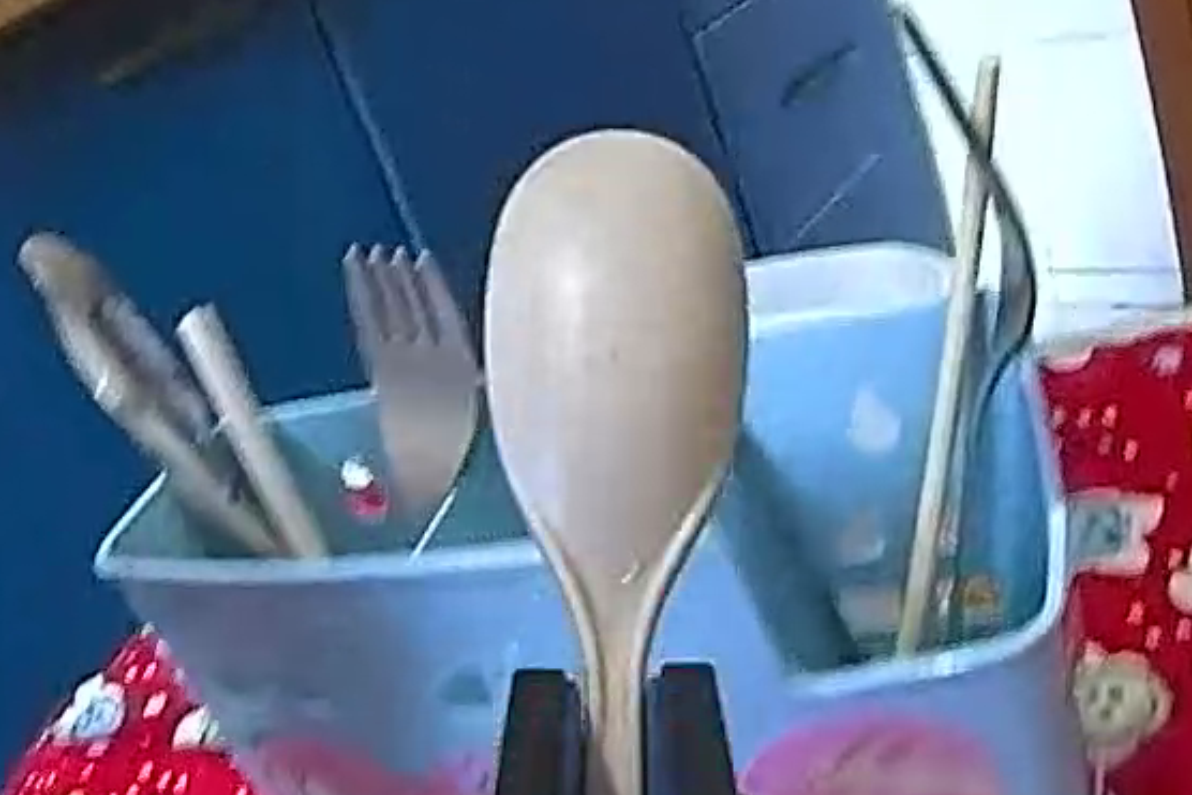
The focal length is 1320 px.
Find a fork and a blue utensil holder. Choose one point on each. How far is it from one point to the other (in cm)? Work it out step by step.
Fork: at (399, 303), depth ≈ 27.0 cm
Blue utensil holder: at (352, 680), depth ≈ 24.7 cm
Offset in the image plane ≈ 7.4 cm
Depth offset = 27.0 − 24.7 = 2.3 cm
Straight-line distance = √(offset in the image plane² + depth offset²) = √(7.4² + 2.3²) = 7.7 cm
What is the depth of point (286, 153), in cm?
83.7
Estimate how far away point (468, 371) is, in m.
0.274
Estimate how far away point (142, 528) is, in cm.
28.2
